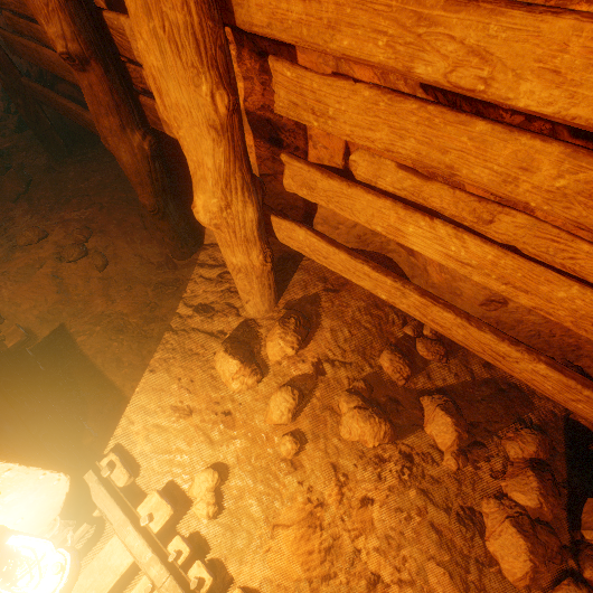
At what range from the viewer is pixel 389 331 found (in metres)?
3.02

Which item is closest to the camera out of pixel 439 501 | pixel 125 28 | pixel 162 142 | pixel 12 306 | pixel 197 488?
pixel 125 28

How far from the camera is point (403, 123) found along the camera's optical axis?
1.30m

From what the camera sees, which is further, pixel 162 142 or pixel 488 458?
pixel 162 142

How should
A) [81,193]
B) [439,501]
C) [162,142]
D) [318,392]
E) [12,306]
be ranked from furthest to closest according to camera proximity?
[81,193] → [12,306] → [162,142] → [318,392] → [439,501]

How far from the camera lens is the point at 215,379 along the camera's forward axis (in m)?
2.93

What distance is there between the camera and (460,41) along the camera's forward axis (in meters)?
0.99

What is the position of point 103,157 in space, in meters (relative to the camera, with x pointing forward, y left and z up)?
(4.57, 2.56, 1.85)

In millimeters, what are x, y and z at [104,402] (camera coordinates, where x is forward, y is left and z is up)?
(2785, 1479, -805)

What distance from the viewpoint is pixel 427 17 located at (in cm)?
99

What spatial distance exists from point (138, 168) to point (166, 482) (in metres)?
2.33

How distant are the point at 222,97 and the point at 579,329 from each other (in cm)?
178

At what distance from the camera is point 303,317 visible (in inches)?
116

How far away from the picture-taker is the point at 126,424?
108 inches

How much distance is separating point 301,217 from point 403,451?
199 centimetres

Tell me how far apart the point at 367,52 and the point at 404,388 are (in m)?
2.36

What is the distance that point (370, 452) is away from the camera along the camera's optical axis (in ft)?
8.40

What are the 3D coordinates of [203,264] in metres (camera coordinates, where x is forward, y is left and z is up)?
(3.57, 0.94, 0.33)

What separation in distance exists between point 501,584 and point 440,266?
6.29ft

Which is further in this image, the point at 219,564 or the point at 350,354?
the point at 350,354

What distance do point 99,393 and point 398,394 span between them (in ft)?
7.67

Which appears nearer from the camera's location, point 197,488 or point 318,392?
point 197,488

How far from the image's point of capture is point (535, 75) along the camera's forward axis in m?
0.94
